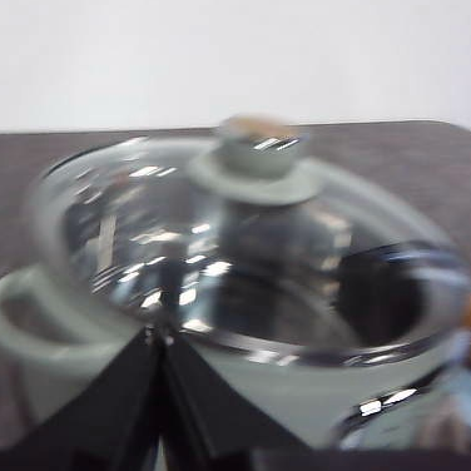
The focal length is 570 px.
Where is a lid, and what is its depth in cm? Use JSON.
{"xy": [117, 216], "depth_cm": 36.2}
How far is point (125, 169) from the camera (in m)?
0.373
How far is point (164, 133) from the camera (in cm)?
87.9
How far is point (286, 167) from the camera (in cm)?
29.7
